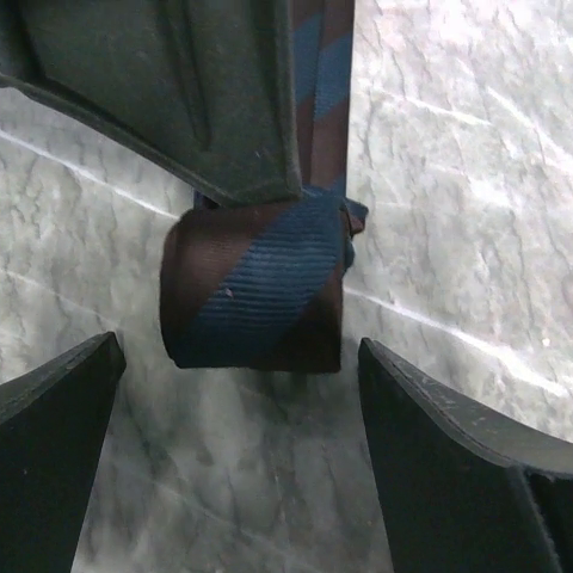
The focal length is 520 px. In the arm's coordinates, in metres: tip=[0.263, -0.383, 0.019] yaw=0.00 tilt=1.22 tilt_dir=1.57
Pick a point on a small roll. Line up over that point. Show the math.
Small roll: at (254, 293)
Going straight down, the gripper lands at: (236, 350)
Gap right in the image ~ 0.005 m
Gap up in the image ~ 0.003 m
Image right, in the arm's axes = (cos(yaw), sin(yaw)) = (cos(0.00), sin(0.00)) = (1.000, 0.000)
Image up, in the arm's axes = (-sin(yaw), cos(yaw)) = (0.000, 1.000)
Move = gap right * image right + gap up * image up = 0.005 * (1.000, 0.000) + 0.003 * (0.000, 1.000) = (0.005, 0.003) m
Target = tip + move = (0.263, -0.383) + (0.005, 0.003) = (0.268, -0.380) m
Distance to move = sqrt(0.005**2 + 0.003**2) = 0.006 m
Already lined up (within 0.02 m)? 0.006 < 0.02, so yes
